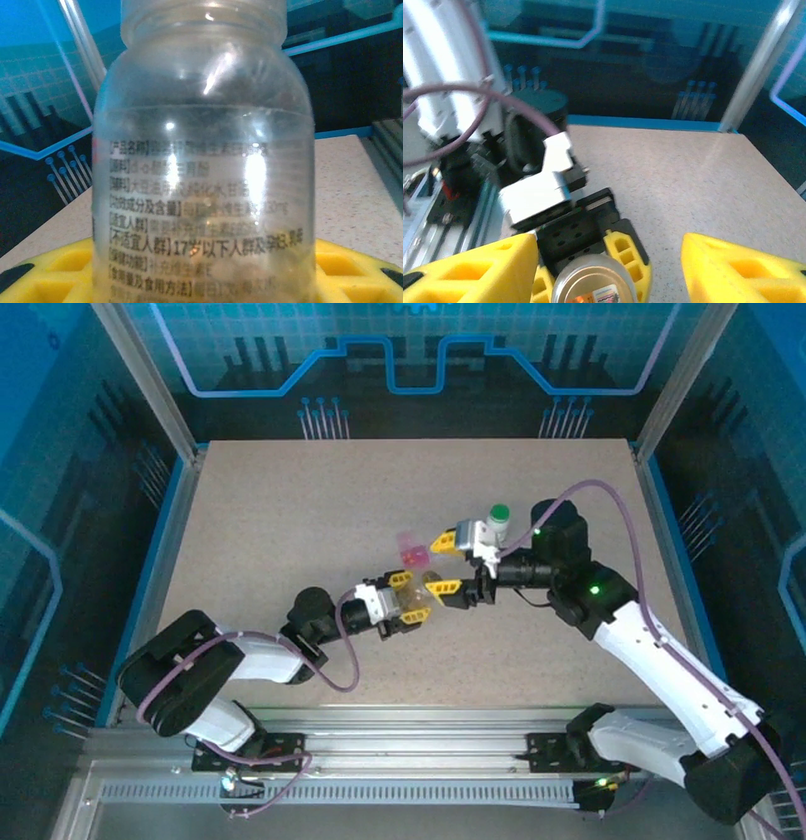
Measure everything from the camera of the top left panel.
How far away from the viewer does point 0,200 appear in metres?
0.515

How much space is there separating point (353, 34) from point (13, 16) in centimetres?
78.2

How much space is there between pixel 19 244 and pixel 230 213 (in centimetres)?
65.3

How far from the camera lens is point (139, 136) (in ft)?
0.166

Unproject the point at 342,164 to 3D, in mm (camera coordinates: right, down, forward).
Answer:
(265, 25, 459)

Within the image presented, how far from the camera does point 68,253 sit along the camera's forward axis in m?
0.067

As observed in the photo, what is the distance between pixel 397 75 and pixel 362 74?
0.065 metres

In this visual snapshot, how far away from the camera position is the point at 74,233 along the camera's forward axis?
1.666 ft

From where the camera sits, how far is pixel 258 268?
0.047 m

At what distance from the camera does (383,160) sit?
44.9 centimetres

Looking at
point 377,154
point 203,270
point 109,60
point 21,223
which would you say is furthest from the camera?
point 109,60

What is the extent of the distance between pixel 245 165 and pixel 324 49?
0.620m

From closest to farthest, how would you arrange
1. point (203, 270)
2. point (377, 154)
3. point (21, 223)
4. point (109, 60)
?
point (203, 270), point (377, 154), point (21, 223), point (109, 60)

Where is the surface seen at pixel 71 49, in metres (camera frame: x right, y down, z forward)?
(-0.382, -0.295, 0.711)

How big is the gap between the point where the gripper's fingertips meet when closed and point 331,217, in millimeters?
319

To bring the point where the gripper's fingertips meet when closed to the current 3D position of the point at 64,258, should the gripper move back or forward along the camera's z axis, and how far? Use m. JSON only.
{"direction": "back", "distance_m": 0.028}

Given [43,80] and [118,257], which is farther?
[43,80]

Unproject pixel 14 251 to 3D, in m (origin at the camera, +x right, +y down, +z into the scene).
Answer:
(-0.391, 0.209, 0.507)

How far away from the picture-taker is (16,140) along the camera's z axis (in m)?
0.557

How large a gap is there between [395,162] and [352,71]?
0.787ft

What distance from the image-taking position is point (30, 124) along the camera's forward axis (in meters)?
0.590

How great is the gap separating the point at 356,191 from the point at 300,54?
0.349 metres

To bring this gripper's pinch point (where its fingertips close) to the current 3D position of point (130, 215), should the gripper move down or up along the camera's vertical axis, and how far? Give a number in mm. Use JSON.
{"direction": "up", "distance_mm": 21}

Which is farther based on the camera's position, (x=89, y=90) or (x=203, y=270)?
(x=89, y=90)

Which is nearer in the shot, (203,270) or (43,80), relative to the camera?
(203,270)

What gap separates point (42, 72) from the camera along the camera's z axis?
2.072ft

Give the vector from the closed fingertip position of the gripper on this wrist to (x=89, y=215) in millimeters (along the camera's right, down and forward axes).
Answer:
(-257, 114, 465)
